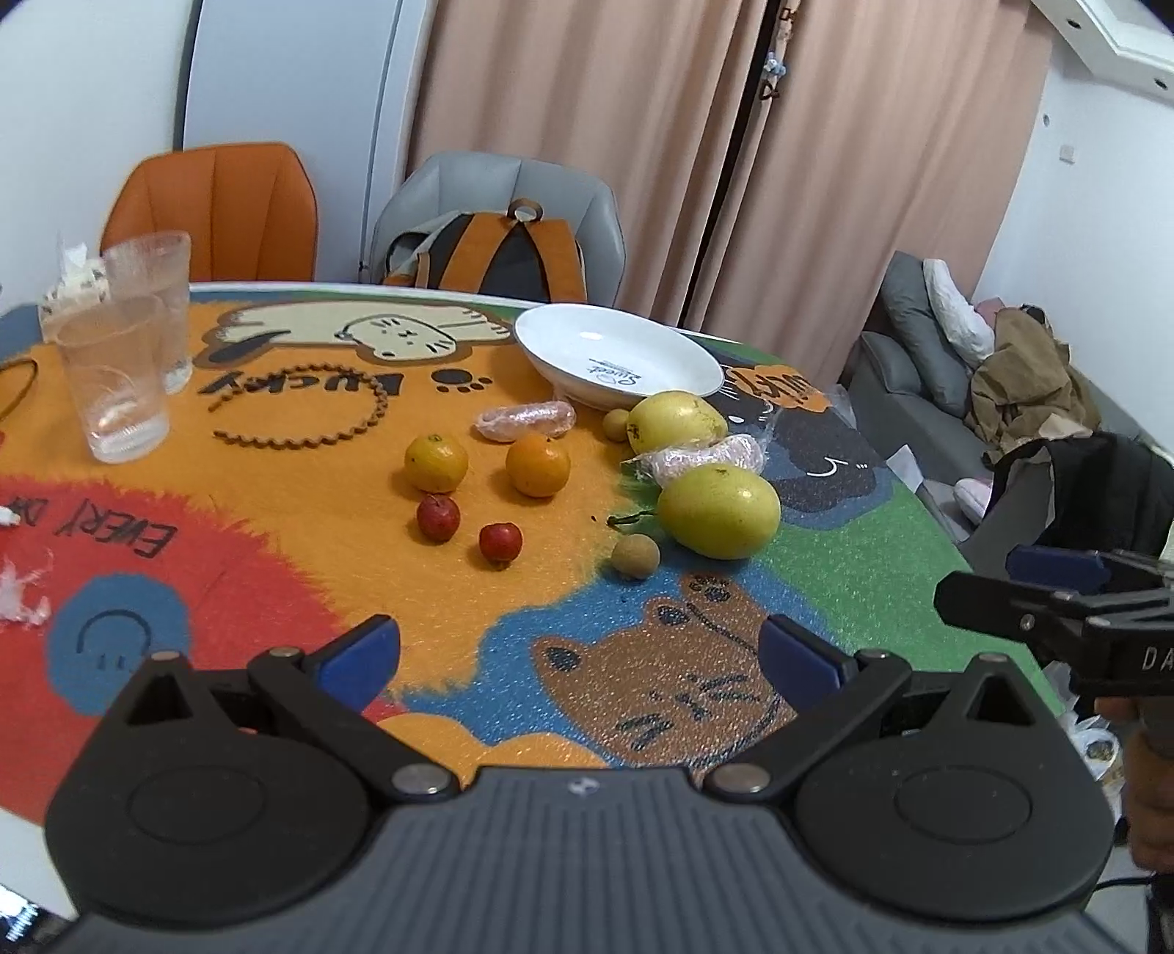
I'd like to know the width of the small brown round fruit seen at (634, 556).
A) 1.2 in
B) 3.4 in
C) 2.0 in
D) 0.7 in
A
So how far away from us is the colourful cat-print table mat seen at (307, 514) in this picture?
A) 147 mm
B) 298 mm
B
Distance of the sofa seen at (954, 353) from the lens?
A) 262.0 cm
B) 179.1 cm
B
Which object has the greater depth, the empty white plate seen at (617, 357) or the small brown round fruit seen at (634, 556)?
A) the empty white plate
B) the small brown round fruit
A
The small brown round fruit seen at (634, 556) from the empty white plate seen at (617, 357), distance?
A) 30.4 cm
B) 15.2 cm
A
